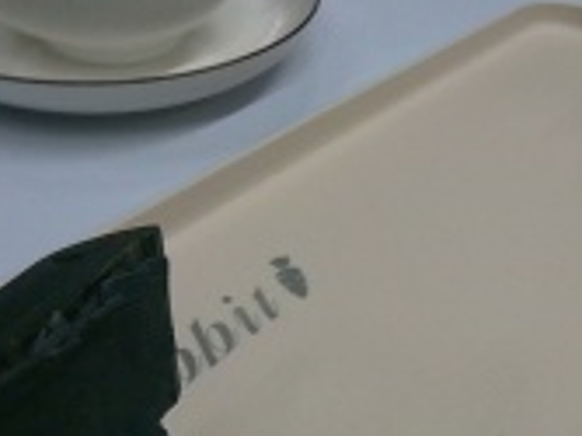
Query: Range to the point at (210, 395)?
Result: about 214 mm
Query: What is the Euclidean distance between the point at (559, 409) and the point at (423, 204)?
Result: about 98 mm
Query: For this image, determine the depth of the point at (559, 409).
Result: about 205 mm
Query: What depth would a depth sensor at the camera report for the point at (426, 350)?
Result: about 225 mm
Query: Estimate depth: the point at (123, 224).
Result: about 254 mm
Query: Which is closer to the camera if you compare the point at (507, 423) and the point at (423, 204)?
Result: the point at (507, 423)
